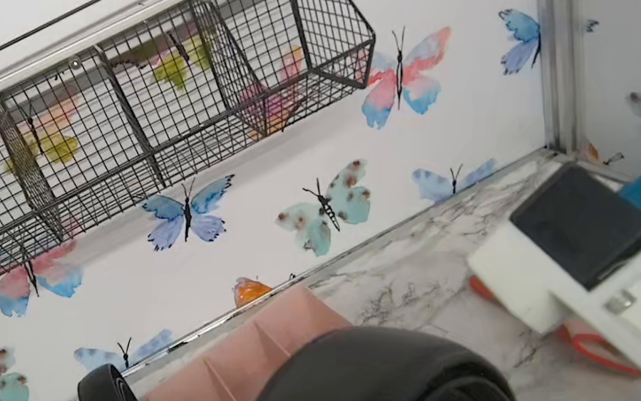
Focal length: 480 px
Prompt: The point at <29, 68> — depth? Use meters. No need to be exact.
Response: ~0.45 metres

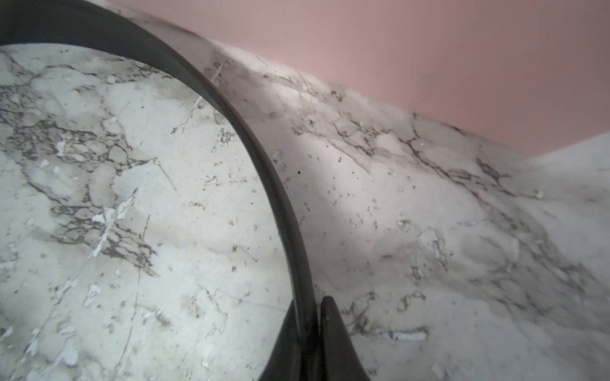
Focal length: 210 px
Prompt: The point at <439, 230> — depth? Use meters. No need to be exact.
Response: ~0.11 metres

